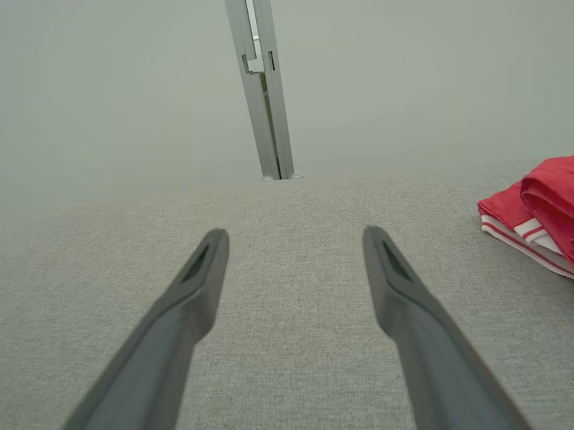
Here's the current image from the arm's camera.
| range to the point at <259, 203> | 39.8 cm |
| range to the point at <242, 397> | 20.1 cm |
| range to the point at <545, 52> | 58.4 cm |
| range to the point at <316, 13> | 59.7 cm |
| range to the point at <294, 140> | 73.3 cm |
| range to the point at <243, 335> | 23.6 cm |
